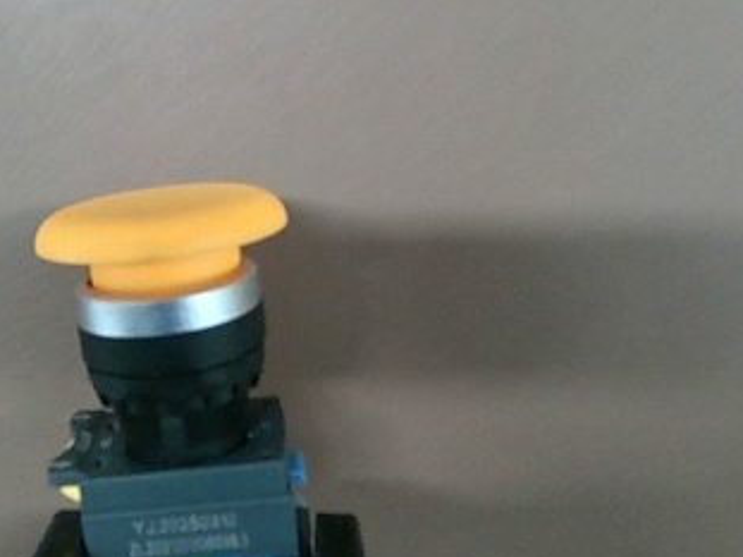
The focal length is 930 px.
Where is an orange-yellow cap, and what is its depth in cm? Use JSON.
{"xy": [151, 240], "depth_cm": 13.7}
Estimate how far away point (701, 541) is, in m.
0.191
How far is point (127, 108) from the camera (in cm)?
17.7
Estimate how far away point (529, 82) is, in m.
0.178
